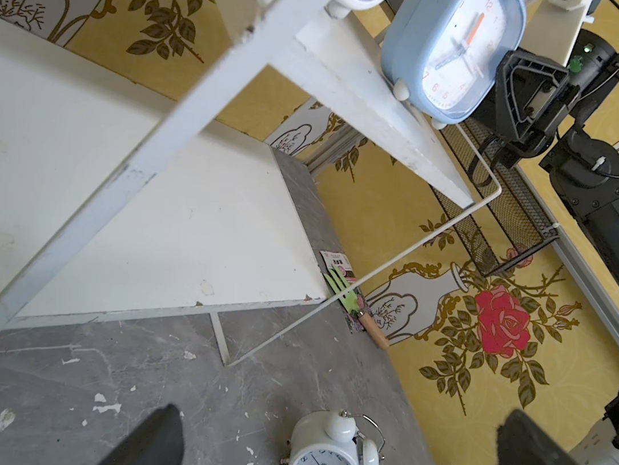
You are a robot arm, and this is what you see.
Input: Give the distance from the end effector fingertips to the round white-faced clock seen at (334, 456). I need it in inches.
Output: 15.3 in
